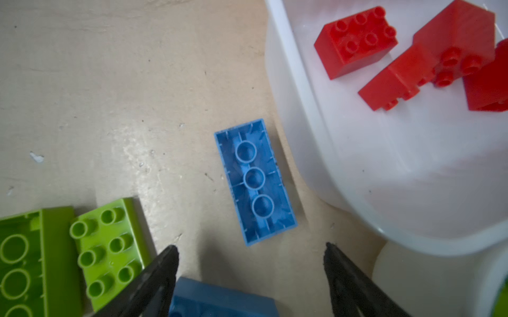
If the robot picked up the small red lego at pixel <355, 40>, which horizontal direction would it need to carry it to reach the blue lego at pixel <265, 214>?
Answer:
Left.
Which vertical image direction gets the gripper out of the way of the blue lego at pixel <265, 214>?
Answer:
Down.
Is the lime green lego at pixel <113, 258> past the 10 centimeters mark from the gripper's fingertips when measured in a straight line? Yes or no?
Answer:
No.
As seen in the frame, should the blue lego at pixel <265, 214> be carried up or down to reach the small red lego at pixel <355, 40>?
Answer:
Up.
